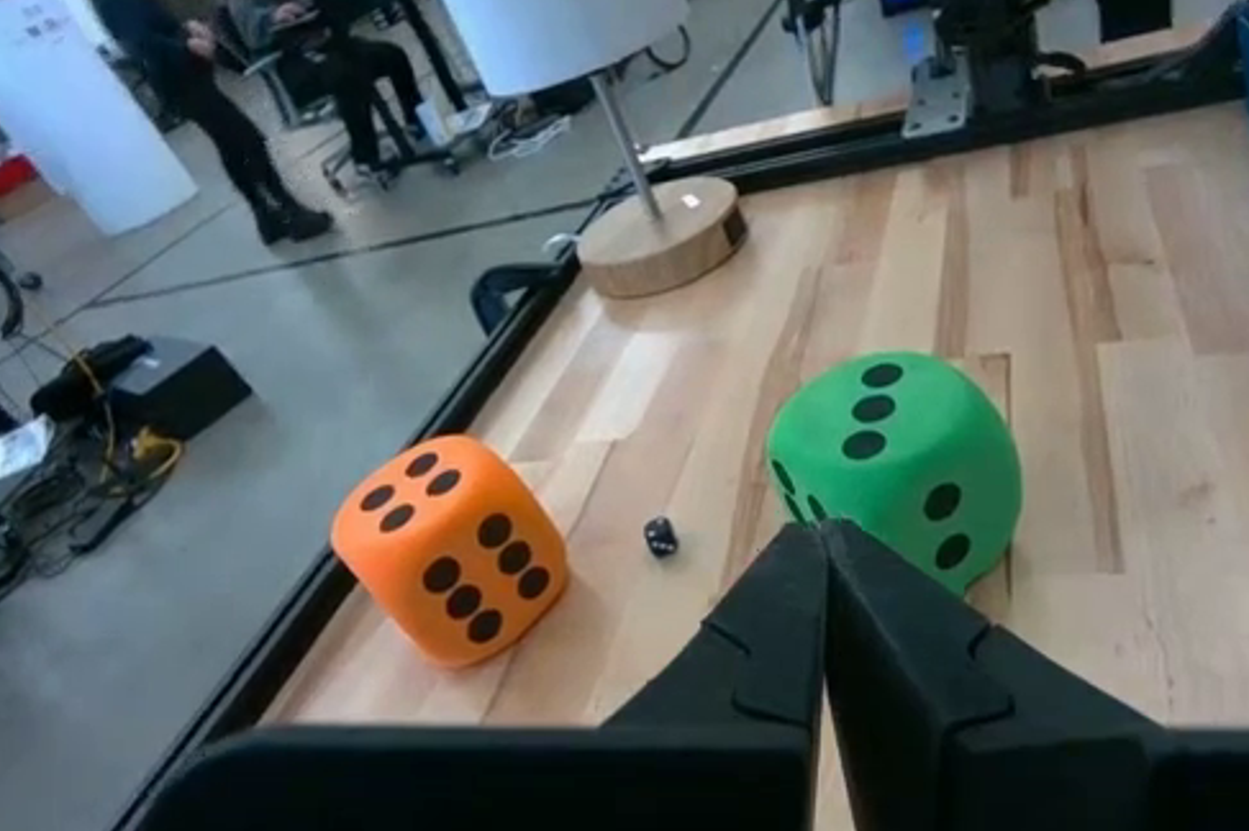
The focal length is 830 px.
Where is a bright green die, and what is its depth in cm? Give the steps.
Position in the image: (888, 439)
Edges: (789, 403), (1020, 509)
Apparent span = sqrt((1020 - 789)^2 + (509 - 403)^2) = 254 px
Physical span ≈ 10.1 cm
Depth = focal length * physical span / apparent span = 830 * 10.1 / 254 = 33.0 cm
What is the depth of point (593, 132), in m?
4.262
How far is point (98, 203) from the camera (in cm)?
522.4
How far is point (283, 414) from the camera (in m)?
2.840
